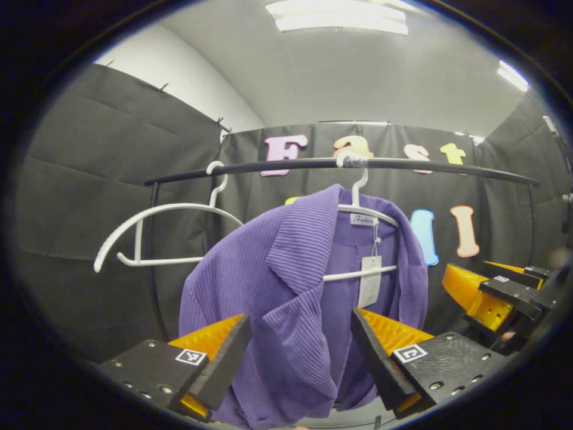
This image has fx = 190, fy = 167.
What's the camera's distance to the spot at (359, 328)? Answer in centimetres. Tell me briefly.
Close to 10.9 cm.

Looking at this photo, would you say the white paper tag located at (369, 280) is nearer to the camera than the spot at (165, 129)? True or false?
true

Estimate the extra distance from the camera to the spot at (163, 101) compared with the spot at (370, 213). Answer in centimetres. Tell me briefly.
57.3 cm behind.

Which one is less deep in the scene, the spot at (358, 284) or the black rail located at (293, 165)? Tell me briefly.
That would be the spot at (358, 284).

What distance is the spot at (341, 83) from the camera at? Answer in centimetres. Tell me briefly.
Roughly 174.8 cm.

